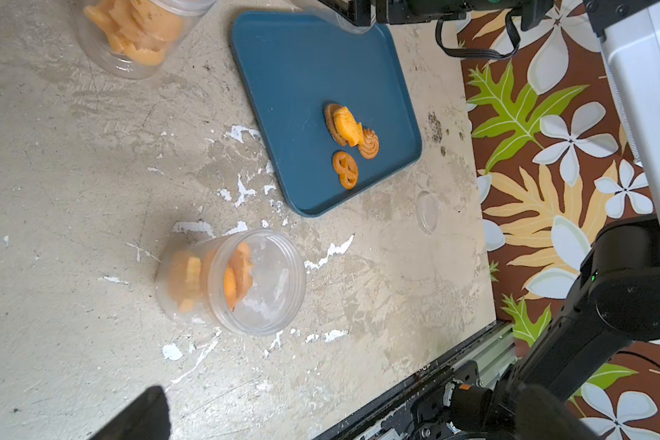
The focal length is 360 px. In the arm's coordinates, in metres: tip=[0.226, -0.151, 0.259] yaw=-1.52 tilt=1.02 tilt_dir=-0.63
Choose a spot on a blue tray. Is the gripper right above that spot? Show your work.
Blue tray: at (307, 65)
Going straight down, the gripper lands at: (105, 345)
Offset right in the image ≈ 0.169 m
Offset up in the image ≈ 0.300 m
Image right, in the arm's axes = (cos(yaw), sin(yaw)) = (cos(-1.52), sin(-1.52)) = (0.051, -0.999)
Image up, in the arm's axes = (-sin(yaw), cos(yaw)) = (0.999, 0.051)
Move = offset right · image right + offset up · image up = 0.169 · (0.051, -0.999) + 0.300 · (0.999, 0.051) = (0.308, -0.154) m
Target = tip + move = (0.226, -0.151) + (0.308, -0.154) = (0.534, -0.305) m
Length of the move = √(0.308² + (-0.154)²) = 0.344 m
Lined up (within 0.02 m)? 0.344 ≥ 0.02, so no
